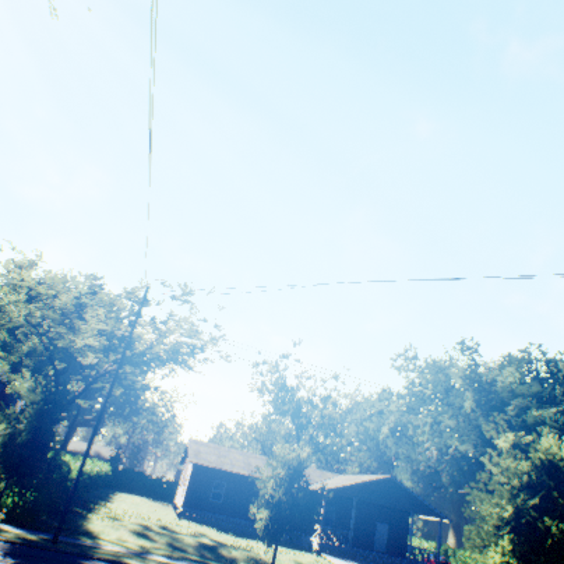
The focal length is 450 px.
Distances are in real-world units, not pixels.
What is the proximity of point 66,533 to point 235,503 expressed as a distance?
17.7 metres

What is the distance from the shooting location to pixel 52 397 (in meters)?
19.4

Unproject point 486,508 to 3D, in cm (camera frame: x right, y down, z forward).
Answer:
(602, 670, 1296)

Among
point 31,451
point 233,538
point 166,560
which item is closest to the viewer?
point 31,451

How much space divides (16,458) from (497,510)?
61.7 ft

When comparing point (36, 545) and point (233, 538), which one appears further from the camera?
point (233, 538)

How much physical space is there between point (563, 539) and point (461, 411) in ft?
242

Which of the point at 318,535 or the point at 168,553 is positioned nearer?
the point at 168,553

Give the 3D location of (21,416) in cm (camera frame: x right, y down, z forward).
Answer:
(-1123, 584, 1906)

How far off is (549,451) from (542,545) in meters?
2.50

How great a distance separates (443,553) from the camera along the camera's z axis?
61.1m

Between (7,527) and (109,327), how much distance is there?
10071 mm

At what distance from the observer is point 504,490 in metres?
12.5

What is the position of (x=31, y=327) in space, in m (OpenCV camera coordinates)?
(-15.37, 2.83, 27.27)

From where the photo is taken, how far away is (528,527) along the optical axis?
1212cm

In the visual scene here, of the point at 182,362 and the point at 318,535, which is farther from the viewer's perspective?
the point at 318,535

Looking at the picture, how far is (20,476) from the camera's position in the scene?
18.9 meters

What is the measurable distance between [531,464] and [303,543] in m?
28.1

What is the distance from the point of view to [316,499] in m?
20.7

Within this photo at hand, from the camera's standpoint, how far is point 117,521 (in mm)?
25930

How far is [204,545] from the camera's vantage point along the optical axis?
25.2 metres

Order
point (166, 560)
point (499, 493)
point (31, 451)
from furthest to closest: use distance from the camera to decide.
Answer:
point (166, 560)
point (31, 451)
point (499, 493)

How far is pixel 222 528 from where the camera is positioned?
35.8 metres
